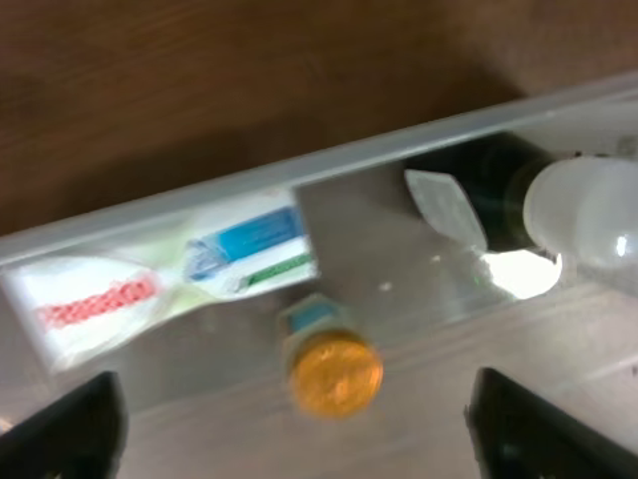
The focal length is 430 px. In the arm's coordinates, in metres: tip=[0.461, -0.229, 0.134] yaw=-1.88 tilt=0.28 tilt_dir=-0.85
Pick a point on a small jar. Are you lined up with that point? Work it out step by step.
Small jar: at (334, 365)
Where the gripper would land: (266, 269)
Gap right in the picture ~ 0.029 m
Gap up in the picture ~ -0.041 m
Picture right, in the arm's axes = (cos(yaw), sin(yaw)) = (cos(-1.88), sin(-1.88)) = (-0.304, -0.953)
Picture up, in the arm's axes = (-sin(yaw), cos(yaw)) = (0.953, -0.304)
Move = gap right * picture right + gap up * picture up = 0.029 * (-0.304, -0.953) + (-0.041) * (0.953, -0.304) = (-0.048, -0.015) m
New position = tip + move = (0.461, -0.229) + (-0.048, -0.015) = (0.413, -0.244) m
Distance to move = sqrt((-0.048)**2 + (-0.015)**2) = 0.050 m
Lined up (within 0.02 m)? 0.050 >= 0.02, so no
